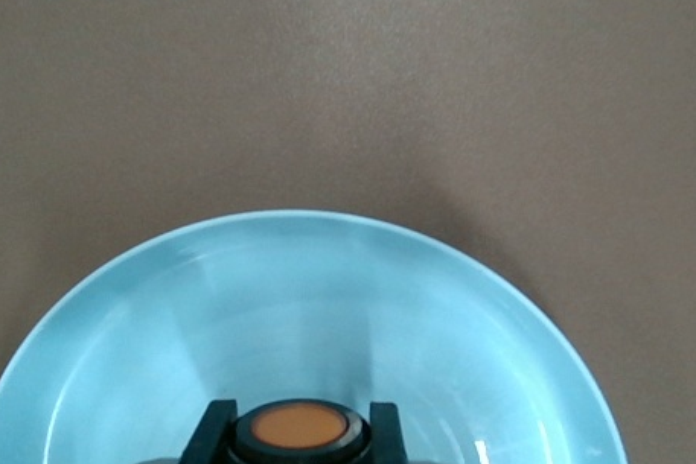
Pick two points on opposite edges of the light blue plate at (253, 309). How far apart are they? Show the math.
Actual span: about 16.0 cm
Opposite edges: (15, 357), (596, 387)
Span in the image = sqrt((596 - 15)^2 + (387 - 357)^2) = 582 px
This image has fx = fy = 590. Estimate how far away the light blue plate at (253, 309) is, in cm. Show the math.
Depth = focal length * actual span / span in the image = 590 * 16.0 / 582 = 16.2 cm
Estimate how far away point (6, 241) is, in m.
0.177
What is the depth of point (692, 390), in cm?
17.8
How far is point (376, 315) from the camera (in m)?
0.173
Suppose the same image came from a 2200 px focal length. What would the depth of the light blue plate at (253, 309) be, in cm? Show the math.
Depth = focal length * actual span / span in the image = 2200 * 16.0 / 582 = 60.5 cm
